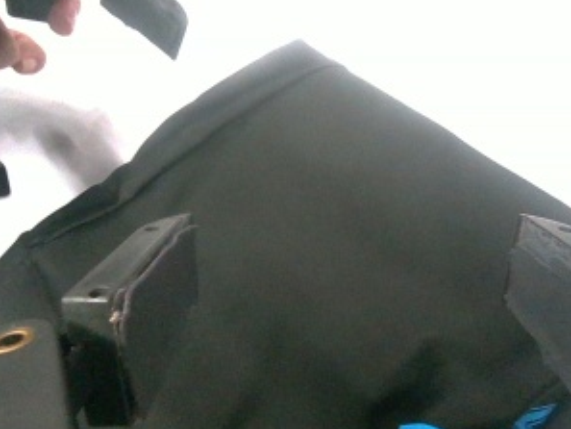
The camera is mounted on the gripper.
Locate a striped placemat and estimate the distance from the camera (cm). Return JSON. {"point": null, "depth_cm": null}
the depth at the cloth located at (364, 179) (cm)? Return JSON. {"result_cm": 18.9}
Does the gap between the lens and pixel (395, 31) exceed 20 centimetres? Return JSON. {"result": true}
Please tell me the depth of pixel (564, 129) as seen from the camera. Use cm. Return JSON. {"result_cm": 18.8}
